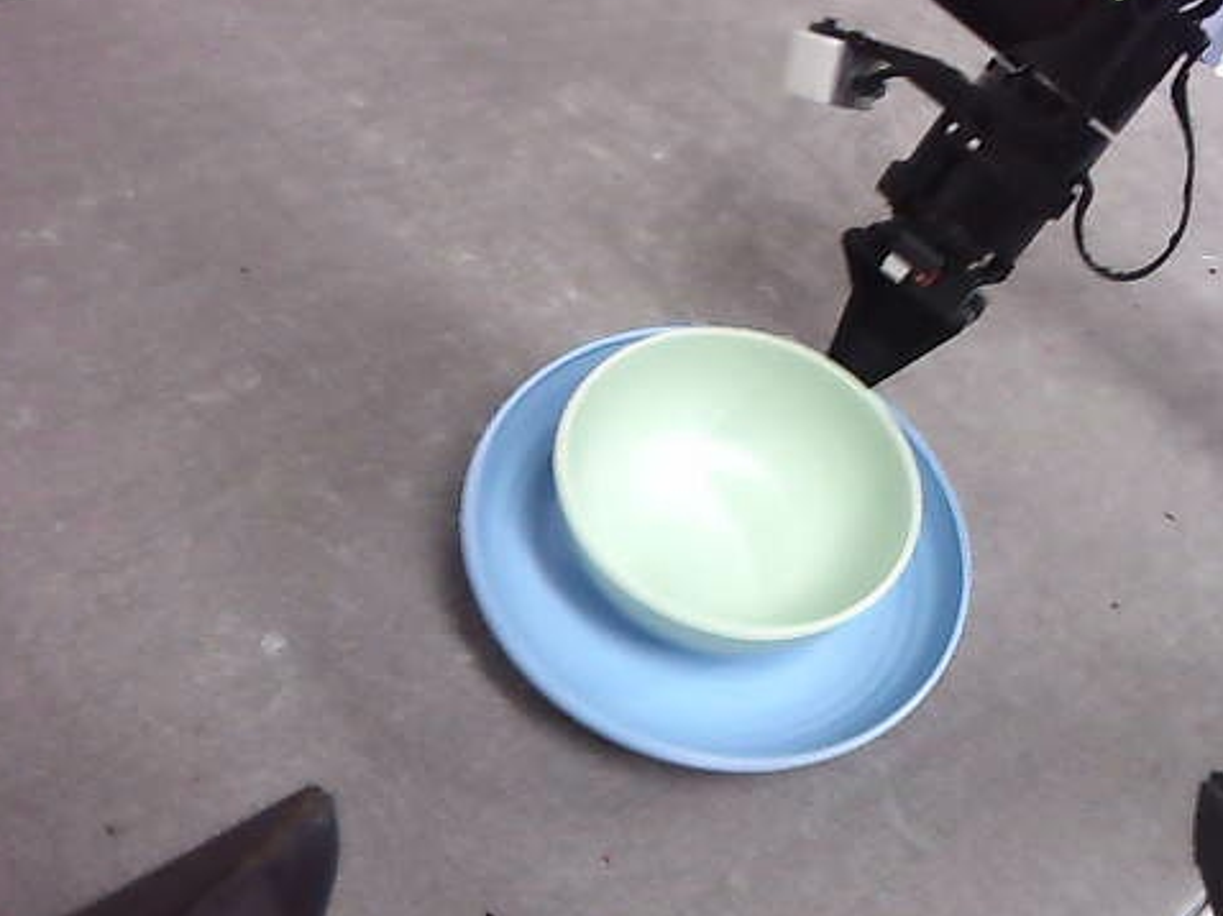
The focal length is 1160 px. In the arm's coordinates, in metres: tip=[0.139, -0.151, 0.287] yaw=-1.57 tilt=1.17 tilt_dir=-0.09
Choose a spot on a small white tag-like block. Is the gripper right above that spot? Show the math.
Small white tag-like block: at (822, 67)
Spot straight below the gripper: below the image
Error right in the image ≈ 0.039 m
Error up in the image ≈ 0.409 m
Image right, in the arm's axes = (cos(yaw), sin(yaw)) = (cos(-1.57), sin(-1.57)) = (0.001, -1.000)
Image up, in the arm's axes = (-sin(yaw), cos(yaw)) = (1.000, 0.001)
Move = error right × image right + error up × image up = 0.039 × (0.001, -1.000) + 0.409 × (1.000, 0.001) = (0.409, -0.039) m
Target = tip + move = (0.139, -0.151) + (0.409, -0.039) = (0.548, -0.190) m
Distance to move = √(0.409² + (-0.039)²) = 0.411 m
Lined up (within 0.02 m)? 0.411 ≥ 0.02, so no
